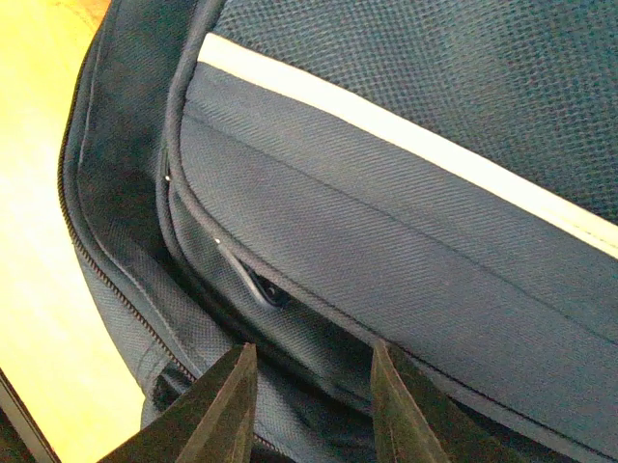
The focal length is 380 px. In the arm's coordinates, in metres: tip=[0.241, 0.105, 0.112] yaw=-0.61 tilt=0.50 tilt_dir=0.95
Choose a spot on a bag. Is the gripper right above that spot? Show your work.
Bag: at (310, 180)
Spot straight below the gripper: (313, 342)
Offset right in the picture ~ -0.001 m
Offset up in the picture ~ 0.050 m
Picture right, in the arm's axes = (cos(yaw), sin(yaw)) = (cos(-0.61), sin(-0.61)) = (0.820, -0.573)
Picture up, in the arm's axes = (-sin(yaw), cos(yaw)) = (0.573, 0.820)
Move = offset right * picture right + offset up * picture up = -0.001 * (0.820, -0.573) + 0.050 * (0.573, 0.820) = (0.028, 0.042) m
Target = tip + move = (0.241, 0.105) + (0.028, 0.042) = (0.269, 0.147) m
Length of the move = sqrt(0.028**2 + 0.042**2) = 0.050 m
Lined up (within 0.02 m)? 0.050 >= 0.02, so no
